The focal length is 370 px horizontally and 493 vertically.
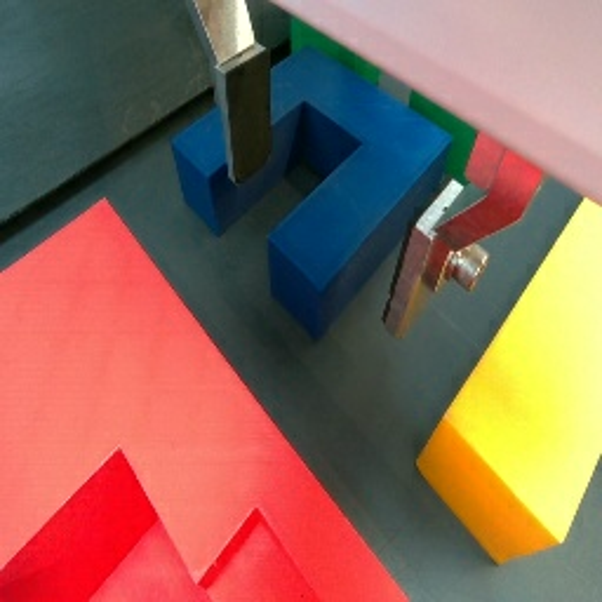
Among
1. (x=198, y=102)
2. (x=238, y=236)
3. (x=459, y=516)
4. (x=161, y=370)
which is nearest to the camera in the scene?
(x=161, y=370)

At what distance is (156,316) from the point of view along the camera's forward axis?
10.6 cm

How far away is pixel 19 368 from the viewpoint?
99mm

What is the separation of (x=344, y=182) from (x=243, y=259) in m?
0.058

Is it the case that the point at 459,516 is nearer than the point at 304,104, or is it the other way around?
the point at 459,516

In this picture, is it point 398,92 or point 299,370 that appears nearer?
point 299,370

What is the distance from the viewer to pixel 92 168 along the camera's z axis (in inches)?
8.58

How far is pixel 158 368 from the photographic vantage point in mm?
99

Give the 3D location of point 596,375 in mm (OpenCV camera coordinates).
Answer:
(96, 17, 116)

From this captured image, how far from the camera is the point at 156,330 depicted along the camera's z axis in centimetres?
10.4

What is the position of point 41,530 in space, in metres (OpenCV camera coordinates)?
(-0.057, 0.038, 0.082)

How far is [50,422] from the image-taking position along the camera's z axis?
0.092 meters

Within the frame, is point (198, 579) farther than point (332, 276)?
No

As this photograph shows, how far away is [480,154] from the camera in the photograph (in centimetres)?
9.9

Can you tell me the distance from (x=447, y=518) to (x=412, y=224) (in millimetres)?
82

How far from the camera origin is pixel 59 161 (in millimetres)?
197

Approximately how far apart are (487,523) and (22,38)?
10.34 inches

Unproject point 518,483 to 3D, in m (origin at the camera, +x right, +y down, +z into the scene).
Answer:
(0.063, 0.038, 0.102)

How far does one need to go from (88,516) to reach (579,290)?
0.545ft

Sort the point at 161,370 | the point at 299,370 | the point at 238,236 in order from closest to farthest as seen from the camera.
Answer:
the point at 161,370 → the point at 299,370 → the point at 238,236

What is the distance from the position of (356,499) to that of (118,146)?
191mm

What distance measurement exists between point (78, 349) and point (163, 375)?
0.026m

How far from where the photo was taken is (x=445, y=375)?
0.518 ft
